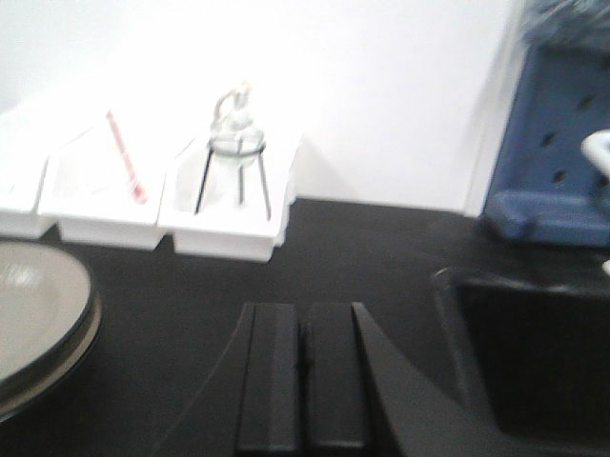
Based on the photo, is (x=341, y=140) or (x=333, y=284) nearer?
(x=333, y=284)

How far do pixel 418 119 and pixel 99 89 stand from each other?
0.512m

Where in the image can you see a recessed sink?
(534,353)

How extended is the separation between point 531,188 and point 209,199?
50.1 centimetres

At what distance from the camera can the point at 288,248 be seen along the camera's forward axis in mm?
666

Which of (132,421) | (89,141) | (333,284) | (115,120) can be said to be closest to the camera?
(132,421)

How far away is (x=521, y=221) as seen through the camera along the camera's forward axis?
0.687 meters

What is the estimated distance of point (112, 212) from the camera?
23.77 inches

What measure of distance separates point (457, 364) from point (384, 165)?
1.236ft

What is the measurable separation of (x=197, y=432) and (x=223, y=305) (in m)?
0.492

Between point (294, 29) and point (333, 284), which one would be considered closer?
point (333, 284)

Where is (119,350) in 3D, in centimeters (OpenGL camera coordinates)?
(-18.6, -13.8, -48.0)

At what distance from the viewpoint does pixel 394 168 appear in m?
0.787

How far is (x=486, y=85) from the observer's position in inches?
28.08

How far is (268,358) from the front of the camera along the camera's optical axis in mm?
93

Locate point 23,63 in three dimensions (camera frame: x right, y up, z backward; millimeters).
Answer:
(-447, 240, -757)

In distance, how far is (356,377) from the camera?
9.0 centimetres

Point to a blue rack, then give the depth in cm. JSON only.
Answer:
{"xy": [558, 143], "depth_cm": 71.3}

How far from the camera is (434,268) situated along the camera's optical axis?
2.119 ft
